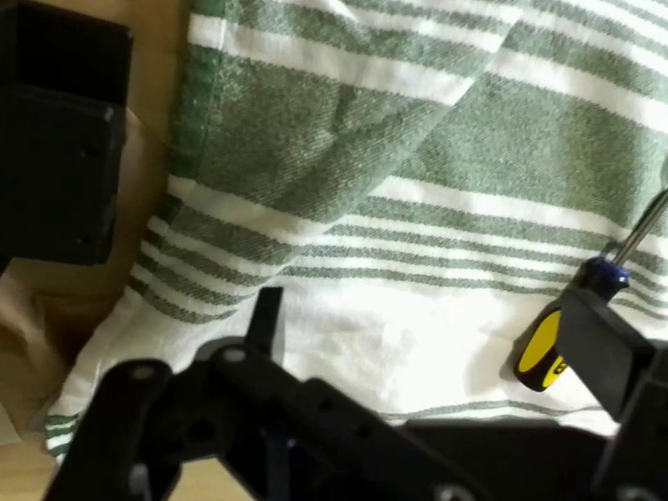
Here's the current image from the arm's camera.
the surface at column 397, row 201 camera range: 262 mm
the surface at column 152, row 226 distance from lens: 228 mm
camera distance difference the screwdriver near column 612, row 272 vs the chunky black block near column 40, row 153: 143 mm
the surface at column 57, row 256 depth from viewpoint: 187 mm
